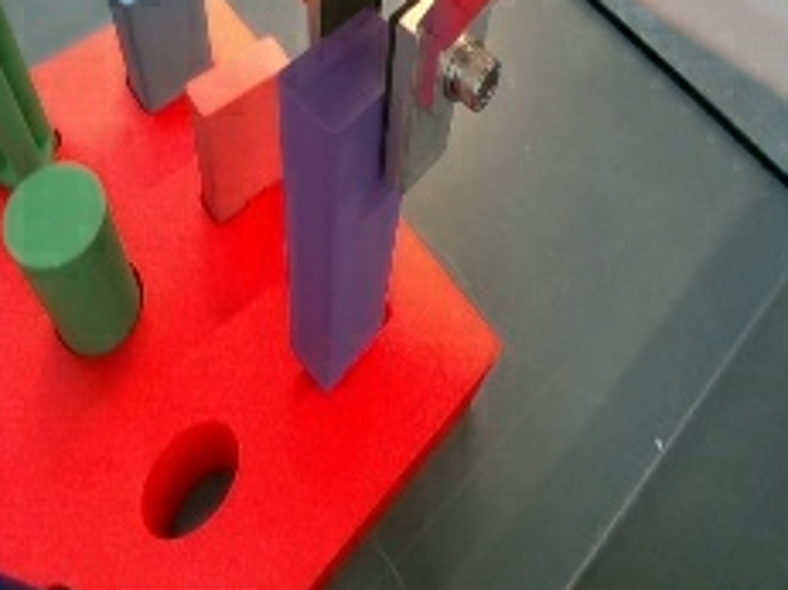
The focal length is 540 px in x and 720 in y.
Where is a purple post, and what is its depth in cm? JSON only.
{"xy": [342, 213], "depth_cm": 14.6}
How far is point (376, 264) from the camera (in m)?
0.179
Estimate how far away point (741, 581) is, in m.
0.174
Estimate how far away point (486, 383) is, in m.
0.268
